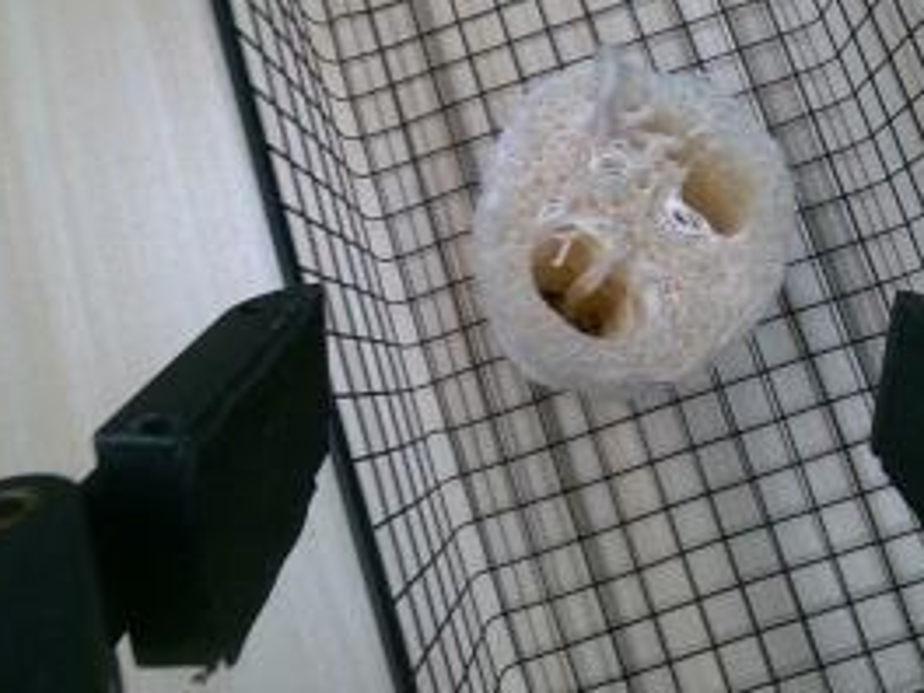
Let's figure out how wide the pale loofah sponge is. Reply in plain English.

It measures about 59 mm.

